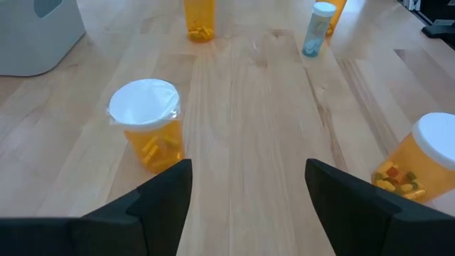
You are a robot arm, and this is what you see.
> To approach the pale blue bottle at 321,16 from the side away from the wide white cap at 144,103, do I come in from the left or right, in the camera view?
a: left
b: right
b: right
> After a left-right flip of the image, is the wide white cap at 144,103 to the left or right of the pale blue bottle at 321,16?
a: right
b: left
a: right
